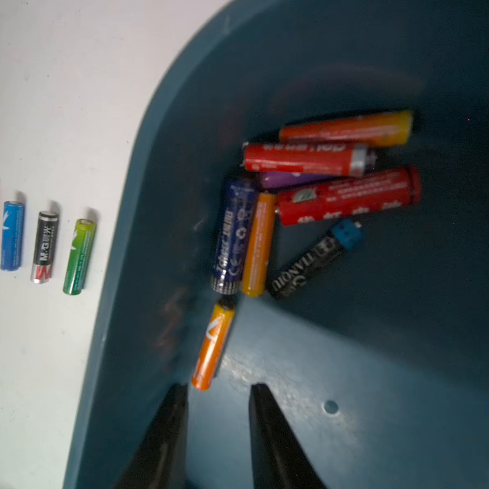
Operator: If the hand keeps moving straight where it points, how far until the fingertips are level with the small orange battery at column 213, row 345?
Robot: 3.4 cm
